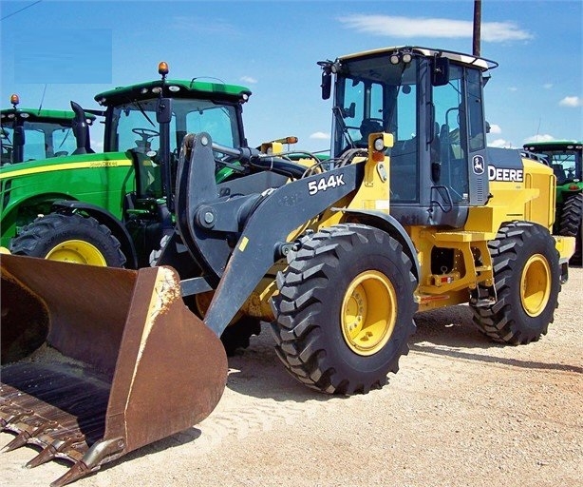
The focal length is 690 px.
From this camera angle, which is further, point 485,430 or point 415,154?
point 415,154

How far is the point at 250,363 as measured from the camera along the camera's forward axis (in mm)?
5781

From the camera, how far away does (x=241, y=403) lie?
471cm

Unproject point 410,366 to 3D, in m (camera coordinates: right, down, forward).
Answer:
(0.99, 1.02, 5.71)

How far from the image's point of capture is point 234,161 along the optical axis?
21.1ft

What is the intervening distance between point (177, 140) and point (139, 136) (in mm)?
635

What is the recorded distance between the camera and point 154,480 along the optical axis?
3.48 m

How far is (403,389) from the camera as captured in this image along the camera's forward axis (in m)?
5.07

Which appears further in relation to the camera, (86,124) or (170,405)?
(86,124)

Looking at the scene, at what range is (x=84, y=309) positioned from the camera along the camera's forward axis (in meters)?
4.77

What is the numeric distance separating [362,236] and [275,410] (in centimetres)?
132

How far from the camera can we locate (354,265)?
15.5 ft

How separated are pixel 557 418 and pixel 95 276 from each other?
3088 mm

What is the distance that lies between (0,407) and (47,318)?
1.01 m

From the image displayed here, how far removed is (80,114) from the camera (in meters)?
8.08

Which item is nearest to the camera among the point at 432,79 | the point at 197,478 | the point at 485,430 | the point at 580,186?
the point at 197,478

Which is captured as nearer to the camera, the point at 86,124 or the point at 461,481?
the point at 461,481

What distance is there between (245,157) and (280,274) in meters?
1.17

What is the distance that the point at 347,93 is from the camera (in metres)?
6.52

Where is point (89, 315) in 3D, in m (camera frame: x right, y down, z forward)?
(-1.39, 0.49, 4.75)

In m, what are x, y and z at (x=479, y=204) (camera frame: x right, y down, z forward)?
(1.76, -0.37, 6.46)

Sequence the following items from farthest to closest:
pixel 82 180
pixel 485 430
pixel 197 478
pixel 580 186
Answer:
pixel 580 186
pixel 82 180
pixel 485 430
pixel 197 478

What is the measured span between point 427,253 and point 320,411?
230cm
